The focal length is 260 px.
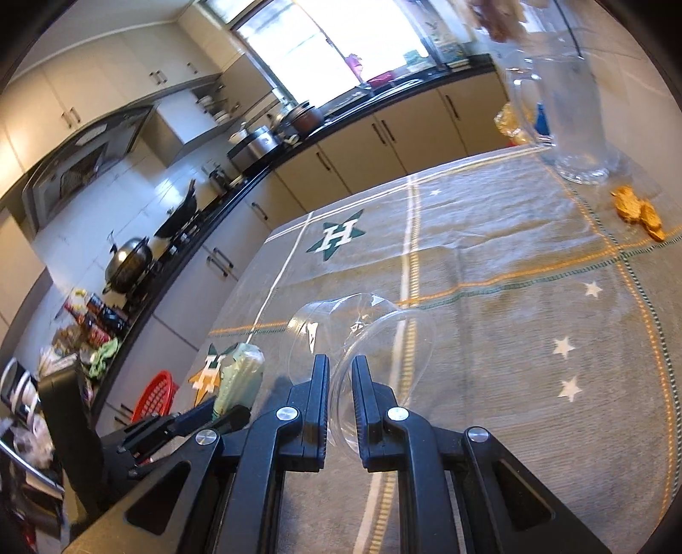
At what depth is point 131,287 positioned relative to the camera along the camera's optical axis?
37.83 inches

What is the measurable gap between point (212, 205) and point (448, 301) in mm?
1713

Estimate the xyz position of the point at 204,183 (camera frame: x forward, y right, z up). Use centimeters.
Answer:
(164.1, -98.2, 82.5)

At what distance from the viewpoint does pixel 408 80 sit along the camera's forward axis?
1.200m

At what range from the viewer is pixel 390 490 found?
0.127 meters

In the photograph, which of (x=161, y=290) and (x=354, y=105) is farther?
(x=354, y=105)

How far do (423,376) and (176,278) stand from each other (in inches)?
40.64

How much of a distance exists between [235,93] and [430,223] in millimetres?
2168

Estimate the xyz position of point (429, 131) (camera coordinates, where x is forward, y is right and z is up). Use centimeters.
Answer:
(107.9, 47.0, 82.7)

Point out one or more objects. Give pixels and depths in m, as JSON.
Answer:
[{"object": "black countertop", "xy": [236, 197], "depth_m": 1.236}]

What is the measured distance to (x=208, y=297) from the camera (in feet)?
3.382

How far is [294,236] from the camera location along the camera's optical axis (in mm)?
478

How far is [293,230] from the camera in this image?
0.509 meters

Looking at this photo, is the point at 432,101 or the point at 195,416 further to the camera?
the point at 432,101

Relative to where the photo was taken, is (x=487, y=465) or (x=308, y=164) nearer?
(x=487, y=465)

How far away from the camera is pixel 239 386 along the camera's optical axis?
0.608ft

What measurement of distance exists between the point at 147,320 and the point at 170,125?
1.223m

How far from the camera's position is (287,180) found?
1.540m
